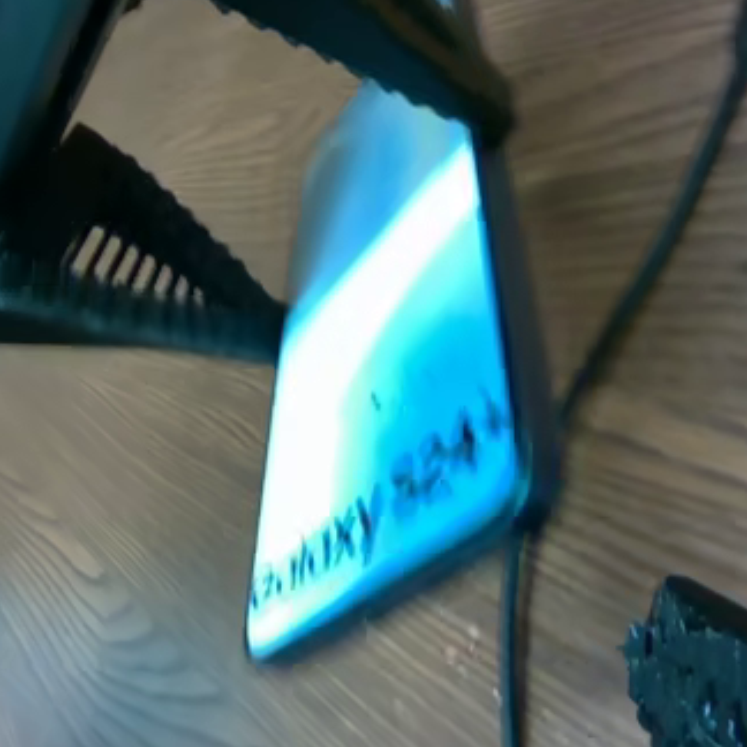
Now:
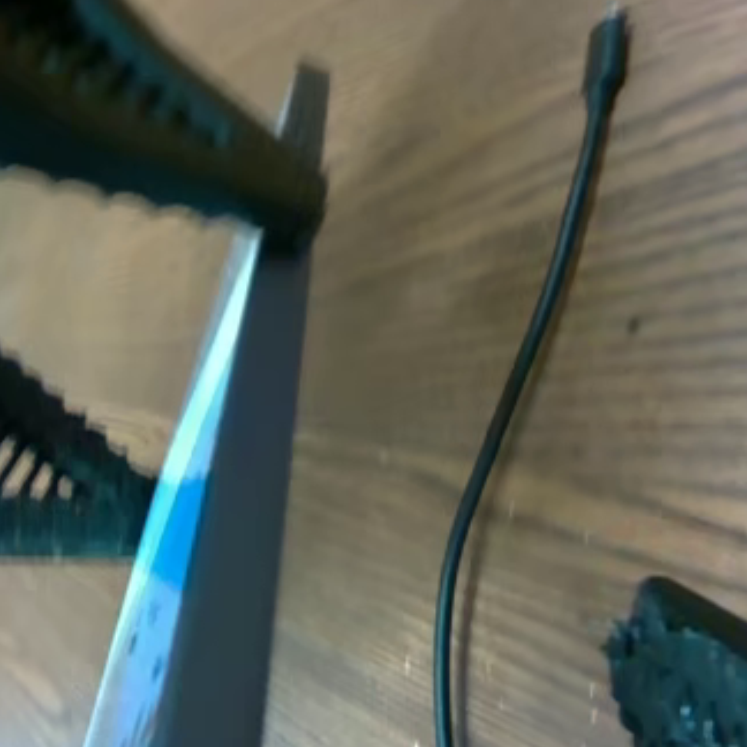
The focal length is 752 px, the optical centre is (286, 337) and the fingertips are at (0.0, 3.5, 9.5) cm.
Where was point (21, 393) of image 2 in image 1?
[179, 220]
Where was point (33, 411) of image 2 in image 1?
[190, 239]
